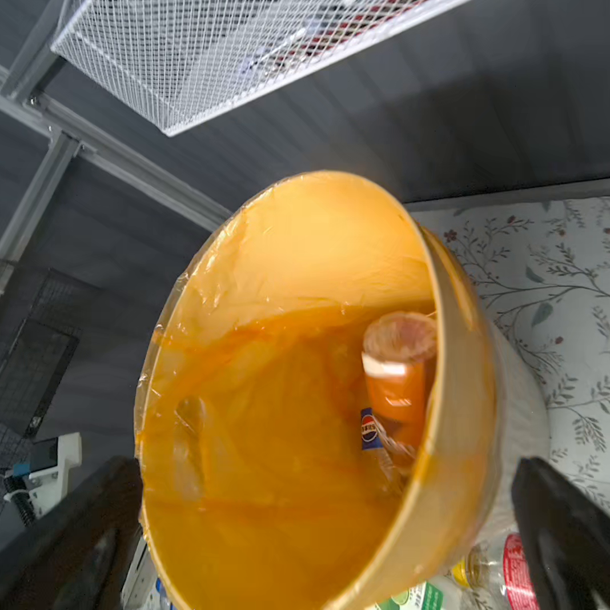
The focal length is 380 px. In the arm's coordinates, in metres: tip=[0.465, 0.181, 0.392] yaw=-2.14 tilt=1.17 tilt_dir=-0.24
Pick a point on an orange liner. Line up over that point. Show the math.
Orange liner: at (273, 459)
Spot straight below the gripper: (583, 516)
Offset right in the picture ≈ -0.220 m
Offset up in the picture ≈ 0.045 m
Picture right, in the arm's axes = (cos(yaw), sin(yaw)) = (cos(-2.14), sin(-2.14)) = (-0.539, -0.842)
Picture up, in the arm's axes = (-sin(yaw), cos(yaw)) = (0.842, -0.539)
Move = offset right × picture right + offset up × picture up = -0.220 × (-0.539, -0.842) + 0.045 × (0.842, -0.539) = (0.156, 0.161) m
Target = tip + move = (0.465, 0.181) + (0.156, 0.161) = (0.621, 0.342) m
Distance to move = √(0.156² + 0.161²) = 0.224 m
Lined up already (within 0.02 m)? 0.224 ≥ 0.02, so no
